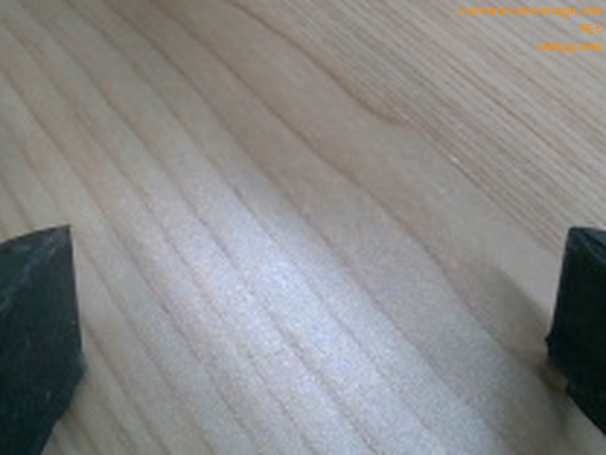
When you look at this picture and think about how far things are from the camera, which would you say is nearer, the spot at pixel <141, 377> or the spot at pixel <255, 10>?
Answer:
the spot at pixel <141, 377>
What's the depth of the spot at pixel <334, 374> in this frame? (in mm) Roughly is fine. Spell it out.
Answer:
one hundred two millimetres
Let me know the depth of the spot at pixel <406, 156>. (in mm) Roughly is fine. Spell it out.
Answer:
one hundred twenty-three millimetres
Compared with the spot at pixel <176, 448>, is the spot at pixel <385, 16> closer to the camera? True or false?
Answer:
false
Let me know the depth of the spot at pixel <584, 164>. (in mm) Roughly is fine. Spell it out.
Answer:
one hundred twenty-five millimetres
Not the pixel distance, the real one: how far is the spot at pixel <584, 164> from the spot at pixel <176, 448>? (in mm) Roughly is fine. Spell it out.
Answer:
ninety-one millimetres
